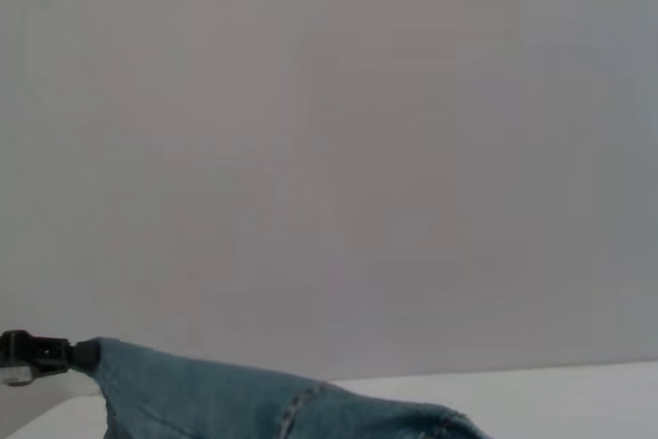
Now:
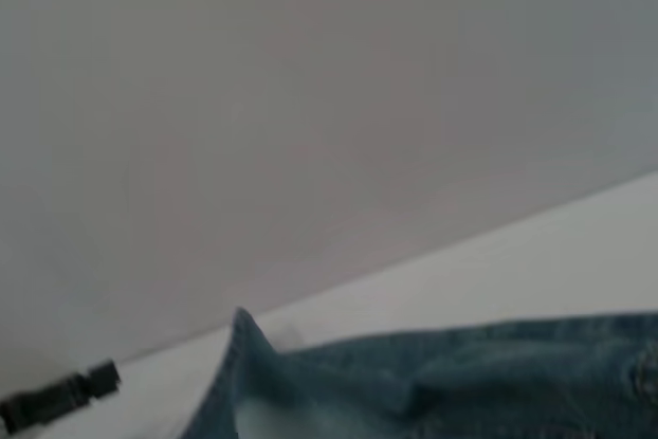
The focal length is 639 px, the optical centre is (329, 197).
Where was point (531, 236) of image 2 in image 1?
[494, 380]
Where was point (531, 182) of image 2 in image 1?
[507, 336]
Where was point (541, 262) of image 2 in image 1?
[495, 402]
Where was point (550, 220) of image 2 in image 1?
[513, 372]
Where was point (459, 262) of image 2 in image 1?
[430, 384]
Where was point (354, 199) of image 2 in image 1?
[362, 303]
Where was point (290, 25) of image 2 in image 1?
[359, 155]
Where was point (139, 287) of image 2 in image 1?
[155, 318]
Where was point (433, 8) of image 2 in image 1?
[468, 179]
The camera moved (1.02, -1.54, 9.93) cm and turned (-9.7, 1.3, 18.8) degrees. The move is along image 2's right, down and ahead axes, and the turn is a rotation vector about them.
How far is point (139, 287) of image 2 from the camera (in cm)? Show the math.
Same point in image 1: (155, 318)
Lens distortion: small
Without the rotation = (155, 318) rotated by (9.7, -1.3, -18.8) degrees = (174, 261)
Disparity in x = 174 − 139 = 35 px
Pixels from centre = 174 − 329 = -155 px
Depth = (focal length × move right − pixels from centre × move ahead) ÷ disparity = (639 × 1.02 − (-155) × 9.93) ÷ 35 = (651.78 − (-1539.15)) ÷ 35 = 2190.93 ÷ 35 = 62.6 cm
